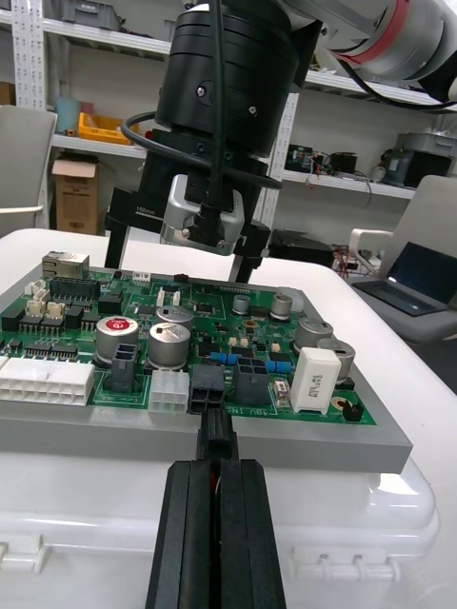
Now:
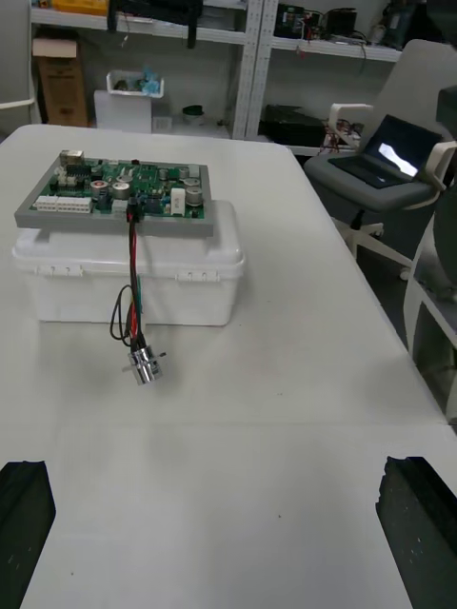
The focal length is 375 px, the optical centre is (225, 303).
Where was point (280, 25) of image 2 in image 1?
[290, 160]
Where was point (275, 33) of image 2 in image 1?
[286, 167]
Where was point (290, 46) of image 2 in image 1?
[300, 178]
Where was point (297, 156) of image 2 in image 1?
hidden
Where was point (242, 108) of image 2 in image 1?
hidden
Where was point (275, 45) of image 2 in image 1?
[286, 177]
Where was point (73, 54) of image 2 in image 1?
[91, 175]
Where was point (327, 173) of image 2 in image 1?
hidden
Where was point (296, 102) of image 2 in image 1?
[302, 228]
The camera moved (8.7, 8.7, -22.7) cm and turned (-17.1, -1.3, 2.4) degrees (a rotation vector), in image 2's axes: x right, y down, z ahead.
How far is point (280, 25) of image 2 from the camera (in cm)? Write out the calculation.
Match in image 1: (290, 160)
Lens distortion: too large to triangulate
Depth: about 236.4 cm
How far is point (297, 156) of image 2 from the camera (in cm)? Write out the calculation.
Match in image 1: hidden, so can't triangulate
Depth: about 294.2 cm
